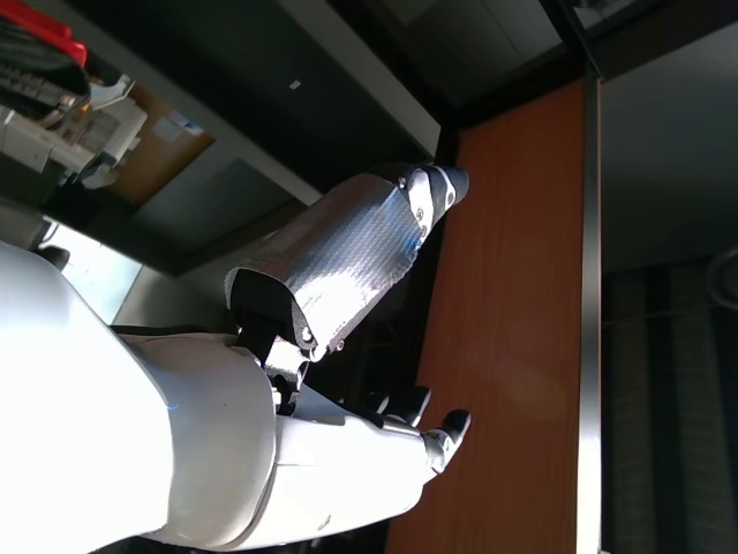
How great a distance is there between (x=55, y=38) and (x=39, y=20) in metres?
0.042

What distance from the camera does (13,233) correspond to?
2.346m

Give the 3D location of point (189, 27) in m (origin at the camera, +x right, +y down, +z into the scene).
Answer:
(-0.890, -1.231, 2.183)

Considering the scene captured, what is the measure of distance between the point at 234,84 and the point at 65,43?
140.4 centimetres

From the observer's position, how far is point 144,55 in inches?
91.79

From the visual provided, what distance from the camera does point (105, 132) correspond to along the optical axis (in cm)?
283.4

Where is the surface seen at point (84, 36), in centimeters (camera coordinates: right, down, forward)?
(-145.2, -123.0, 226.3)

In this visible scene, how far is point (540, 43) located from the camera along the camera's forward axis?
1.977 m

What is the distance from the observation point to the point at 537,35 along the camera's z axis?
1948mm

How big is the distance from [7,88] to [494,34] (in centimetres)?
176.9

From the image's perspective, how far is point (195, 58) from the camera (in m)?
2.340

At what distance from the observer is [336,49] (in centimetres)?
208.0

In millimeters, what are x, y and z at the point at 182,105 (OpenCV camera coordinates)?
(-1054, -969, 2498)

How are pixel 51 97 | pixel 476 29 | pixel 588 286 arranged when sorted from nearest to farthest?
pixel 588 286 → pixel 51 97 → pixel 476 29

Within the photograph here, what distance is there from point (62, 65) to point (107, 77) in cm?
149.5

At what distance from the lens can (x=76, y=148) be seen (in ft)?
9.406

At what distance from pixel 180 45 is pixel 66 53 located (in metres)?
1.325

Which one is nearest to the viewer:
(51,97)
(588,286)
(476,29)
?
(588,286)

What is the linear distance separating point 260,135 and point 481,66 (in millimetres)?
1264

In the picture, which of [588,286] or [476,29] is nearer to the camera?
[588,286]

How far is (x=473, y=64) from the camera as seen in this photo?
6.794 feet

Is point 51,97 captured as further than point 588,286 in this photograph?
Yes
